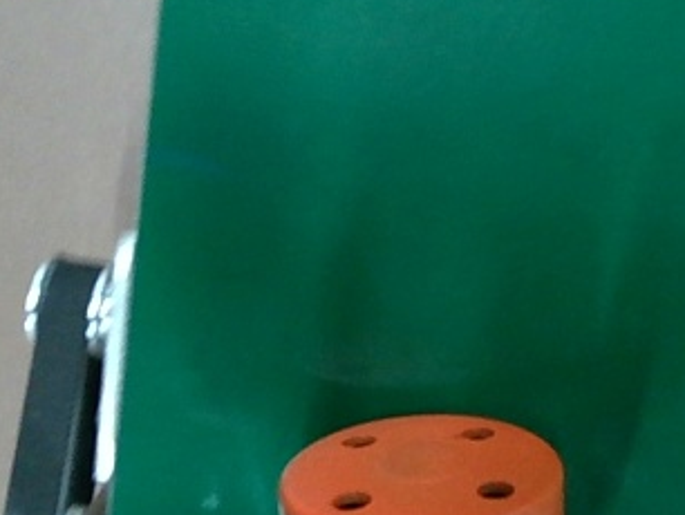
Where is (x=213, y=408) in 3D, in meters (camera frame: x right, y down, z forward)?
(-0.023, 0.028, 0.168)

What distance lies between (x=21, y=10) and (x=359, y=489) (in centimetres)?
15.6

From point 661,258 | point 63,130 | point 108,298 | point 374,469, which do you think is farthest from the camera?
point 63,130

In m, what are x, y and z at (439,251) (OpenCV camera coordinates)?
(0.018, -0.001, 0.160)

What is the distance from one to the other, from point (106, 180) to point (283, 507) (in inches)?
4.98

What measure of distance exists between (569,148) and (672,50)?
26 mm

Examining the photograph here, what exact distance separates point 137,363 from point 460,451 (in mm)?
64

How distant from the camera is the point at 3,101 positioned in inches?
9.02

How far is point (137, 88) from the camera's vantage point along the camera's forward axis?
22.7cm

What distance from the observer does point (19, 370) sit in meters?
0.242

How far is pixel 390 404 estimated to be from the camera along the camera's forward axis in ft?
0.542

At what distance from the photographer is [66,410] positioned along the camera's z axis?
19.6 centimetres

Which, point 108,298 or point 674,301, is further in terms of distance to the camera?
point 108,298

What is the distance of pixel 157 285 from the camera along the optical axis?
0.164 m

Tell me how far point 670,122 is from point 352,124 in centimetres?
5.8

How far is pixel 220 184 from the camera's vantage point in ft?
0.524

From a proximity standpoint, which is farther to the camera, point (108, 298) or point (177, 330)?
point (108, 298)

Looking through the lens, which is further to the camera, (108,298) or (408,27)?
(108,298)

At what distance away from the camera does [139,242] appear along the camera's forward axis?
0.163m

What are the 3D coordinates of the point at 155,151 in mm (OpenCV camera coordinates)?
(-32, -19, 159)

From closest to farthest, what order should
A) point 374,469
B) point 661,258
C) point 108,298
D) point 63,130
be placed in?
point 374,469
point 661,258
point 108,298
point 63,130

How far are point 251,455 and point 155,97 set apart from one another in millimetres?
68

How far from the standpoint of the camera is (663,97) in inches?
5.94
